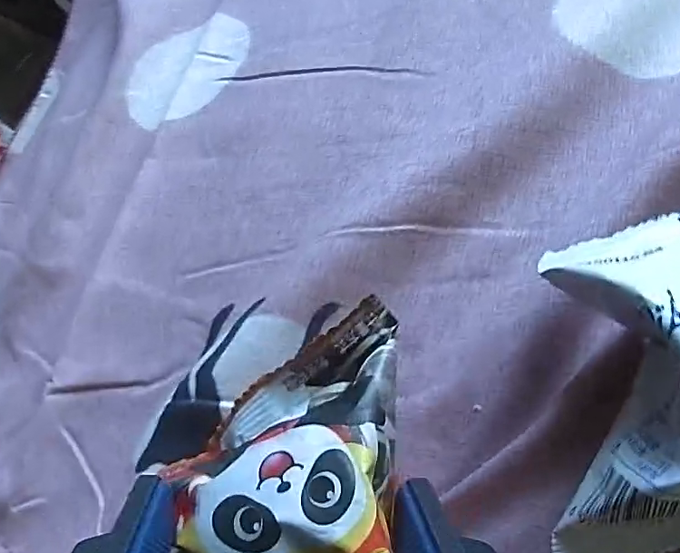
* **deeper of the spot at pixel x=228, y=508 and the spot at pixel x=566, y=189:** The spot at pixel x=566, y=189
* **deeper of the spot at pixel x=356, y=355 and the spot at pixel x=151, y=424:** The spot at pixel x=151, y=424
* **deeper of the spot at pixel x=410, y=108 and the spot at pixel x=163, y=55:** The spot at pixel x=163, y=55
* **the spot at pixel x=450, y=141 distance from viewpoint:** 16.7cm
